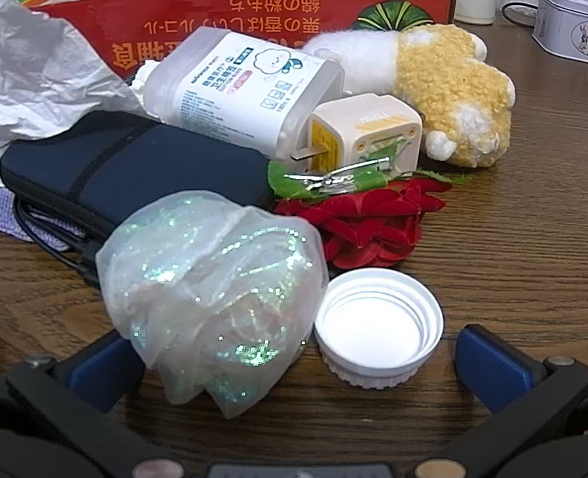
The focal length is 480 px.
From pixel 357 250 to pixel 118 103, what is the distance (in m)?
0.12

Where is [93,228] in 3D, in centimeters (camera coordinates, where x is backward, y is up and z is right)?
(-17.8, 0.4, -7.9)

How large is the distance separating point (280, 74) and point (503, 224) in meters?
0.12

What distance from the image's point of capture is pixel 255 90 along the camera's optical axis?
0.681 ft

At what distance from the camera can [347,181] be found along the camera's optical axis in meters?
0.17

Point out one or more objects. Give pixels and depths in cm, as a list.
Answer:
- tin (585, 26): 37.5 cm
- yellow plush toy (456, 94): 21.1 cm
- yellow plug (366, 133): 18.9 cm
- white lid (378, 334): 14.2 cm
- white bottle (236, 94): 20.6 cm
- red fabric rose (366, 224): 15.9 cm

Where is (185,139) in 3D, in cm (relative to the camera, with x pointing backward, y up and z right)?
(-20.2, 4.3, -4.7)

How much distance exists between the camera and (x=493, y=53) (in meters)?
0.39

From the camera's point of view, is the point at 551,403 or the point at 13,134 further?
the point at 13,134

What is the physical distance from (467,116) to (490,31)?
32.0cm

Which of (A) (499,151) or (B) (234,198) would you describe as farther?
(A) (499,151)

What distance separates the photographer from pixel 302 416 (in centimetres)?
13.9

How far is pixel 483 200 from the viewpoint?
0.22 meters

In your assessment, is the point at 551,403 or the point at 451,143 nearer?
the point at 551,403

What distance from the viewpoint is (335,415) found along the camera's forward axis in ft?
0.46

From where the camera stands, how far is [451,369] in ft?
0.49

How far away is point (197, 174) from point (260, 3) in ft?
0.52

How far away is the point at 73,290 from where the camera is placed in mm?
177
